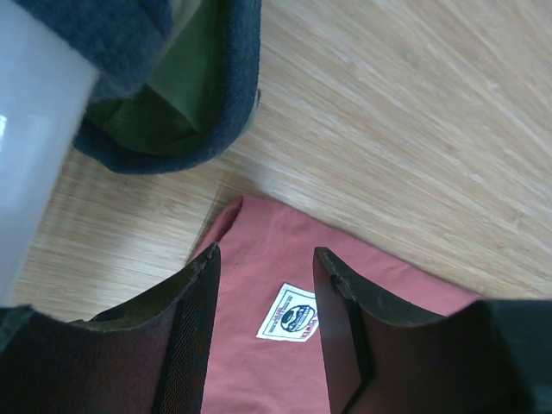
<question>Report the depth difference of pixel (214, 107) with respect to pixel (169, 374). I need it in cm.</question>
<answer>5.4 centimeters.</answer>
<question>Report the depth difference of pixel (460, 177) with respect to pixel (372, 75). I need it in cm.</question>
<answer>4.9 centimeters.</answer>
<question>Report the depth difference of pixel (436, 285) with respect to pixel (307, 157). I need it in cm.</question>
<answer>7.7 centimeters.</answer>
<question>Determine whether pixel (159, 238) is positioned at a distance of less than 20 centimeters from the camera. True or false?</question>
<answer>True.</answer>
